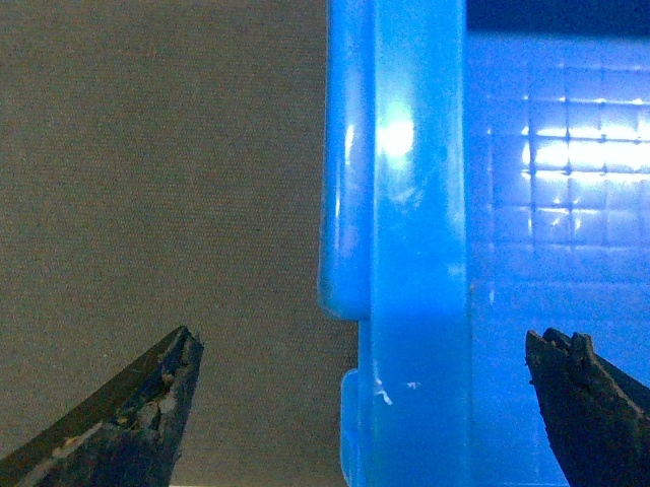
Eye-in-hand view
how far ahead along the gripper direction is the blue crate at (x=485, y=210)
5.2in
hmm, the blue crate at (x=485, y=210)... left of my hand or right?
Right
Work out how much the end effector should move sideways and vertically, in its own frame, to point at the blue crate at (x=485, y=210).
Right: 3.0in / down: 1.0in
